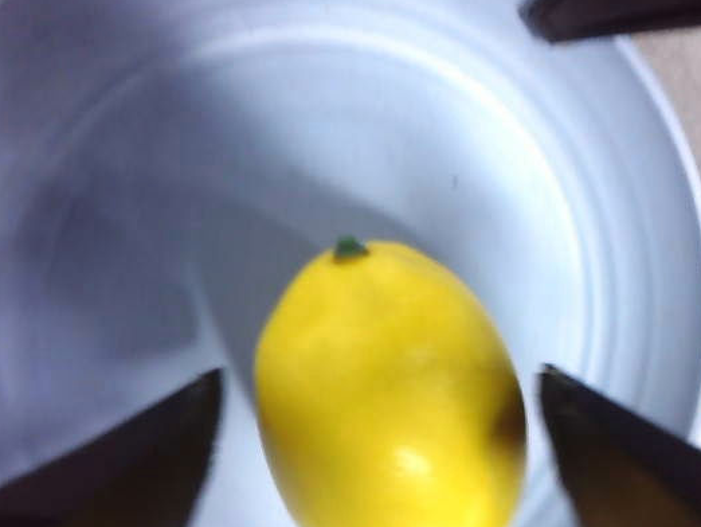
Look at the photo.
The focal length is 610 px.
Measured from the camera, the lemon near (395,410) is 113 mm away.
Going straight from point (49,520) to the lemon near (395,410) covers 58 mm.
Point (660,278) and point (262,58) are 153 mm apart.
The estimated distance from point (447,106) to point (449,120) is 5 mm.
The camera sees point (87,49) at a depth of 175 mm.
